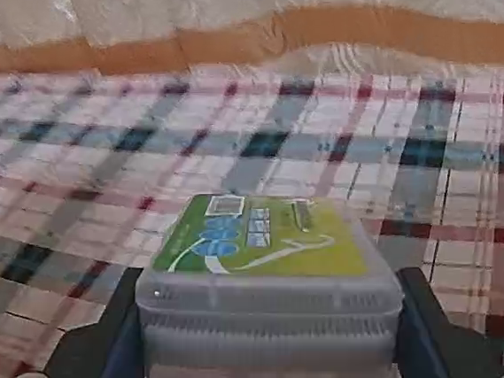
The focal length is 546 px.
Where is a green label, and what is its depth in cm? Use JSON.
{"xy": [271, 238], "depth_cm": 12.3}
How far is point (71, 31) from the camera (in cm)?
40.4
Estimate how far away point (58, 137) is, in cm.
34.2
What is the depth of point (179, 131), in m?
0.320
